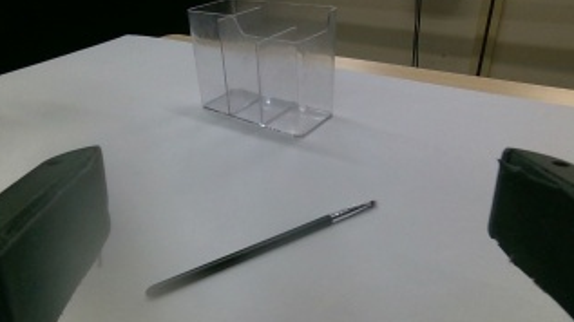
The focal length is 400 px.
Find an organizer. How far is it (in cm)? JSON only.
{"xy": [263, 40], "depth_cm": 31.7}
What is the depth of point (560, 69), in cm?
128.4
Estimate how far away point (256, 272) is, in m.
0.214
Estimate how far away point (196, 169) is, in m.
0.308
